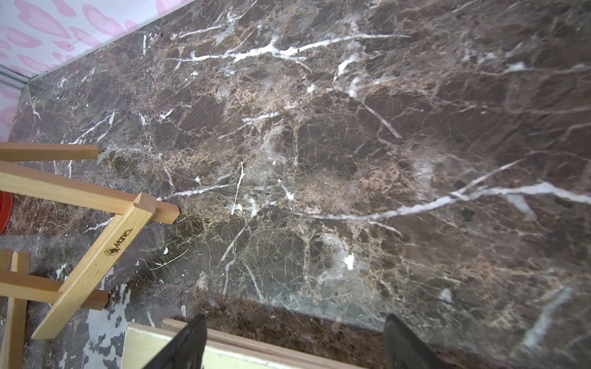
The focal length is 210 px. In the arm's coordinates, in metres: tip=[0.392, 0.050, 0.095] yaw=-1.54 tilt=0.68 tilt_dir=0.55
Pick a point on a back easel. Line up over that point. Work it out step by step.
Back easel: pixel (93, 256)
Going straight down, the gripper lands at: (338, 260)
Error right in the image ≈ -0.237 m
Error up in the image ≈ -0.006 m
Image right, in the arm's axes = (cos(yaw), sin(yaw)) = (cos(-1.54), sin(-1.54)) = (0.031, -1.000)
Image up, in the arm's axes = (-sin(yaw), cos(yaw)) = (1.000, 0.031)
Move = error right × image right + error up × image up = -0.237 × (0.031, -1.000) + (-0.006) × (1.000, 0.031) = (-0.013, 0.237) m
New position = tip + move = (0.392, 0.050) + (-0.013, 0.237) = (0.379, 0.287) m
Length of the move = √((-0.013)² + 0.237²) = 0.237 m
Already lined up (within 0.02 m)? 0.237 ≥ 0.02, so no
